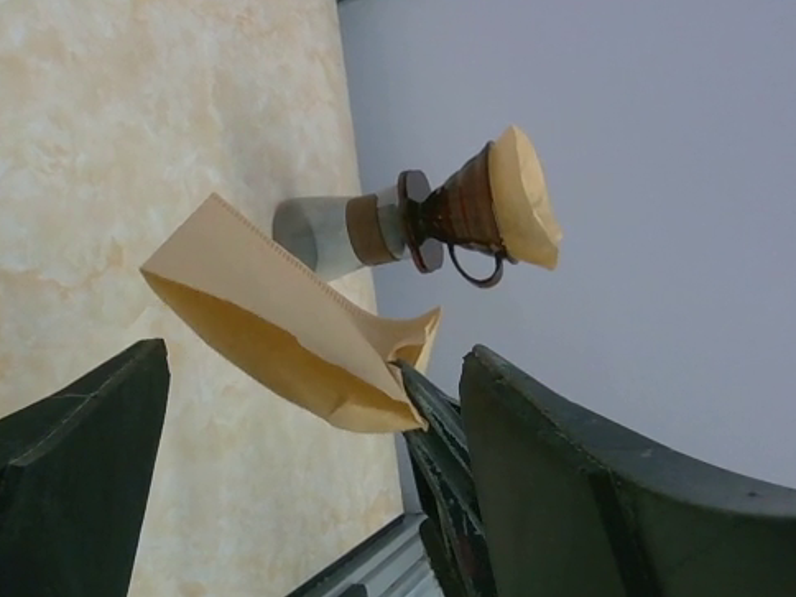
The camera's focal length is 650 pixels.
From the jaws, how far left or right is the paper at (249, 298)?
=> 1.3 centimetres to the left
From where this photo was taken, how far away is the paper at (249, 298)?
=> around 13.8 centimetres
